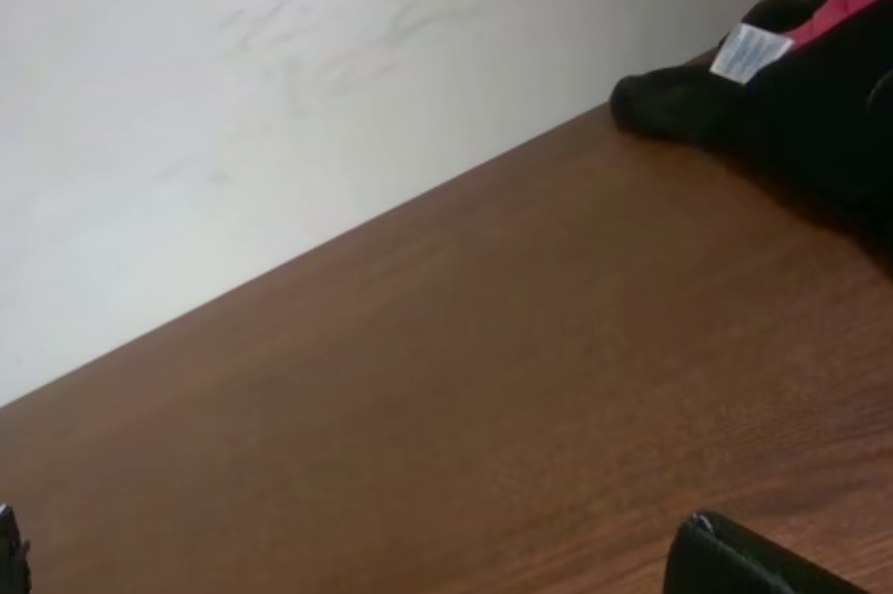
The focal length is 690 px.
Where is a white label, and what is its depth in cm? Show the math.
Location: (756, 47)
Edges: (743, 81), (760, 31)
Apparent size = √((760 − 743)² + (81 − 31)²) = 53 px
True size ≈ 3.5 cm
Depth = focal length × true size / apparent size = 690 × 3.5 / 53 = 45.6 cm
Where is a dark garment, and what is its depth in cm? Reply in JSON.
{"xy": [877, 121], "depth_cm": 33.7}
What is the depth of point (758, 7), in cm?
53.3
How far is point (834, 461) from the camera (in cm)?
25.3
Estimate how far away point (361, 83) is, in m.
0.58
